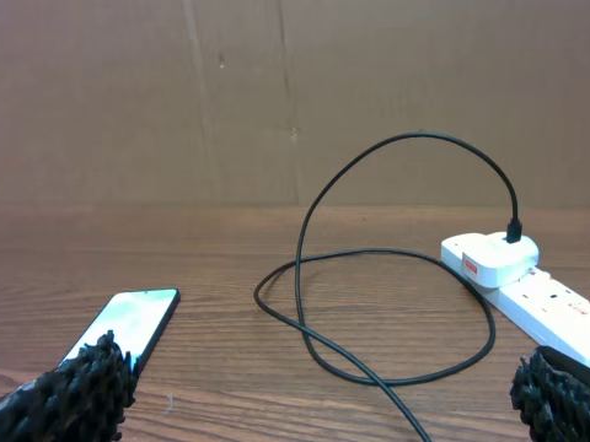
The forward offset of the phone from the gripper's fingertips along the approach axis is 10.2 inches.
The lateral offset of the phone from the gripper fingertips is 8.1 inches to the left.
